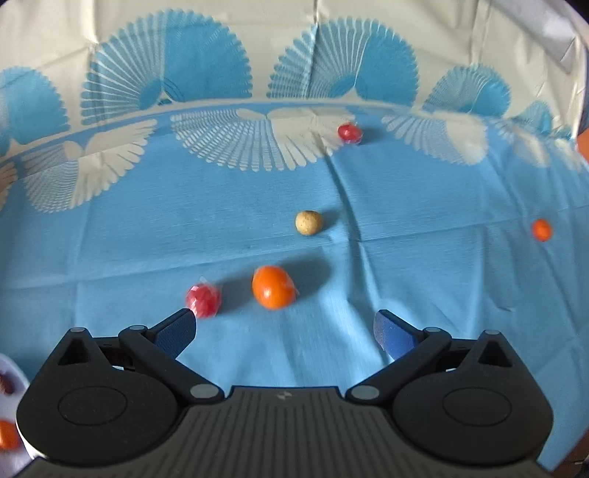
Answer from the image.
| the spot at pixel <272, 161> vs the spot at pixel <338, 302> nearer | the spot at pixel <338, 302> |
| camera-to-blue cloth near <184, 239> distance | 26.0cm |
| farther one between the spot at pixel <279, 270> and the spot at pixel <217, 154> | the spot at pixel <217, 154> |
